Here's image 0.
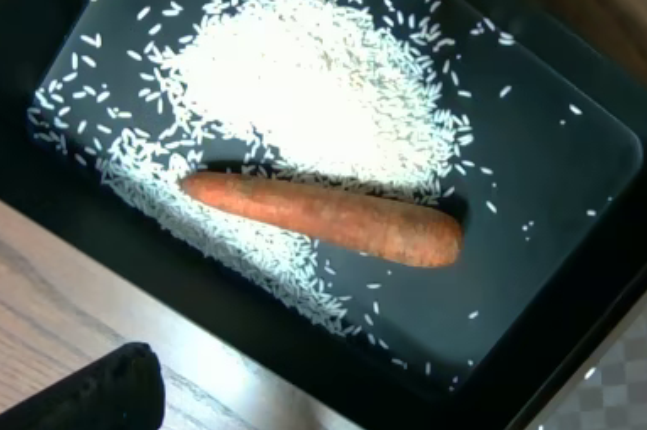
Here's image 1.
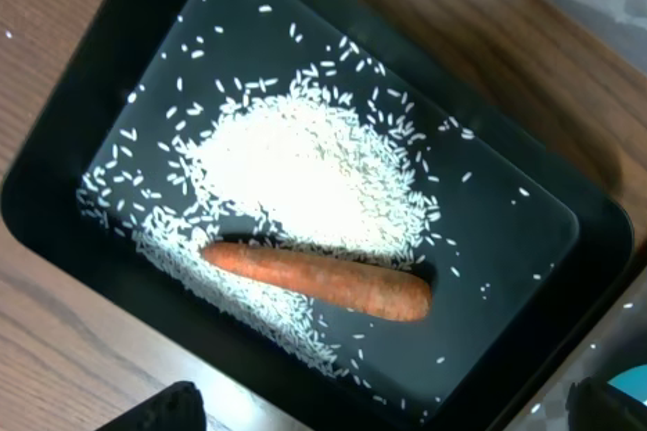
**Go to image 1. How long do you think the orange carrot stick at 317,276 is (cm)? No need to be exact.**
12

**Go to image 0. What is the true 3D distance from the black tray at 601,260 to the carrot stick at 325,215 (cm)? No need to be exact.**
13

